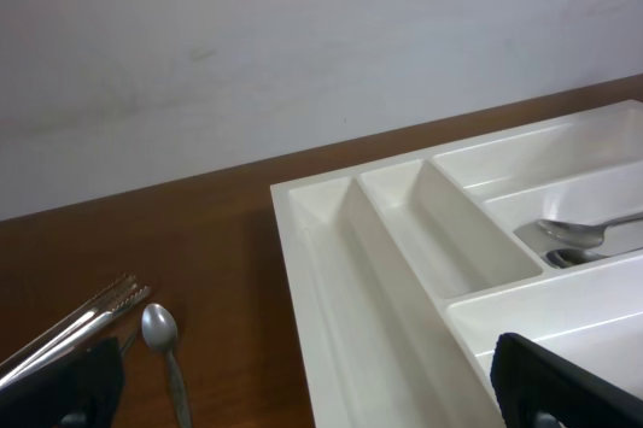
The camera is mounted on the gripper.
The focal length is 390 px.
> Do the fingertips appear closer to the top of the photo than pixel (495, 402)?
Yes.
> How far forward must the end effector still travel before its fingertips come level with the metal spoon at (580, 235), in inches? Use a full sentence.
Counting only the direction the gripper points, the metal spoon at (580, 235) is ahead of the jaw tips by 9.2 in.
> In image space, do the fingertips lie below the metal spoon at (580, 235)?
Yes.
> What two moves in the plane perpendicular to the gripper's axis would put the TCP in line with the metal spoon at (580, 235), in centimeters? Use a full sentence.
The in-plane displacement from the gripper axis to the metal spoon at (580, 235) amounts to 24.2 cm to the right and 9.5 cm down.
